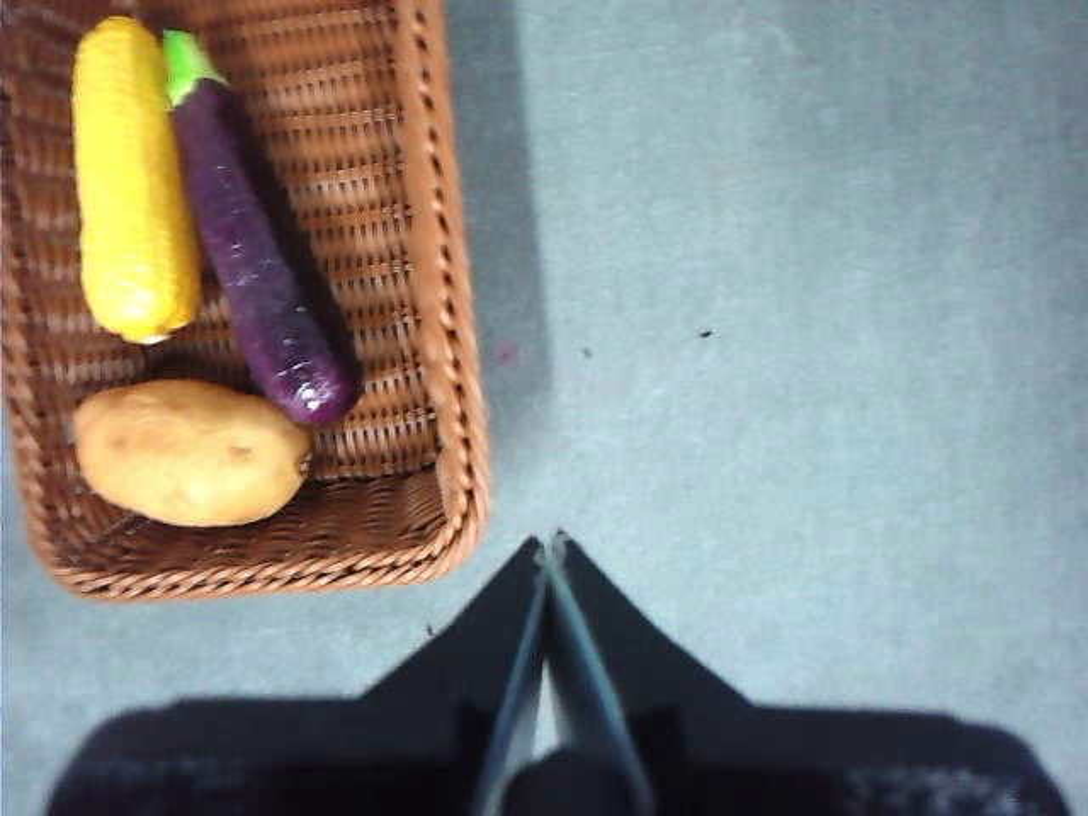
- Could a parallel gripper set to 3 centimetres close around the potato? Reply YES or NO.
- NO.
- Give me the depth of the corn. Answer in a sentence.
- From where the picture was taken, the corn is about 30 centimetres away.
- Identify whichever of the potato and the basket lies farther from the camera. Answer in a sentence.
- Between the basket and the potato, the one that lies farther from the camera is the basket.
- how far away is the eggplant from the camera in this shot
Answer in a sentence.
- The distance between the lens and the eggplant is 30 centimetres.
